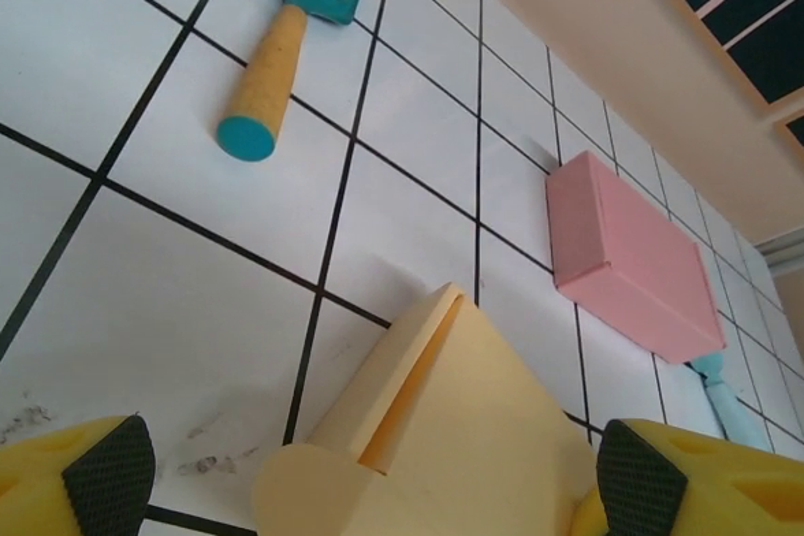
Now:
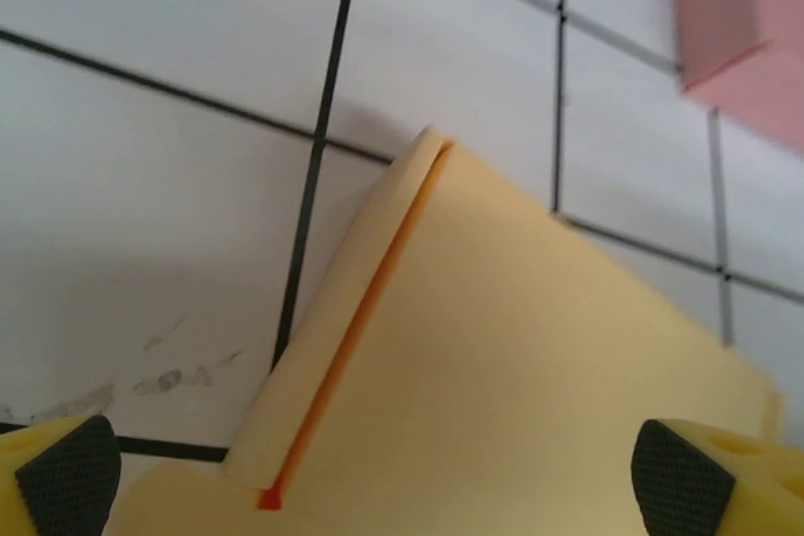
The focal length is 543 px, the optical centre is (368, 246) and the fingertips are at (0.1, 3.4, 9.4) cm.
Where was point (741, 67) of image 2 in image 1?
[591, 277]
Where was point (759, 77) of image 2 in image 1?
[603, 285]
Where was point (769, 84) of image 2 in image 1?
[609, 290]
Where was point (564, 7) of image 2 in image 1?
[479, 219]
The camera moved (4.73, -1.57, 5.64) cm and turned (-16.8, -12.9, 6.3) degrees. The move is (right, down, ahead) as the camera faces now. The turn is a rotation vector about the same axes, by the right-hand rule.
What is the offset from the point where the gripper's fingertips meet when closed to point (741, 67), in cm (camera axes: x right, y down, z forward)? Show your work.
In image 1: (591, 277)
Lens distortion: small, but the parallax is too slight for a reliable depth
Depth ≈ 24.3 cm
Right of the camera ≈ 17.0 cm
Down from the camera ≈ -8.1 cm
From the fingertips = (right, down, depth) - fingertips = (17.0, -8.1, 24.3) - (0.1, 3.4, 9.4) = (16.9, -11.5, 14.9) cm
Would closing now pinch that exact spot? no
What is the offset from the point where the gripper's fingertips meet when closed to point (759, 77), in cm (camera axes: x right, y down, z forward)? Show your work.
In image 1: (603, 285)
Lens distortion: small, but the parallax is too slight for a reliable depth
Depth ≈ 24.7 cm
Right of the camera ≈ 18.1 cm
Down from the camera ≈ -7.8 cm
From the fingertips = (right, down, depth) - fingertips = (18.1, -7.8, 24.7) - (0.1, 3.4, 9.4) = (18.0, -11.2, 15.3) cm
Would closing now pinch that exact spot? no
